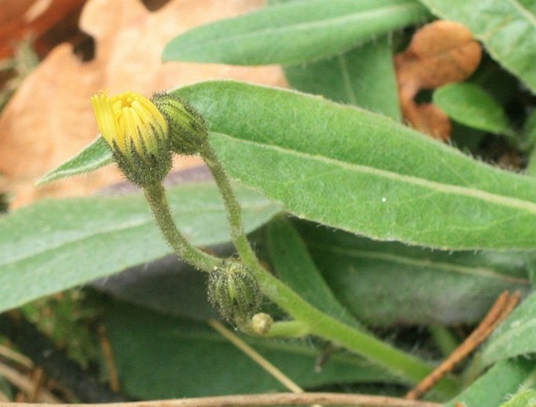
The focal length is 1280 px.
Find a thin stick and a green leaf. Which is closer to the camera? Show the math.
Thin stick: pixel (469, 342), depth ≈ 19.1 cm
Green leaf: pixel (213, 358), depth ≈ 21.2 cm
Comparison: 19.1 < 21.2
Closer to the camera: thin stick
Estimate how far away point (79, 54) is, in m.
0.270
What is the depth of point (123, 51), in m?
0.258
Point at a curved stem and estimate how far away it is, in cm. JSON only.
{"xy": [282, 291], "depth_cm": 17.3}
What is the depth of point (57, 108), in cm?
26.2
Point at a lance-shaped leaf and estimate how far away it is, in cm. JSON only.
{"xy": [414, 279], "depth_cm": 19.9}
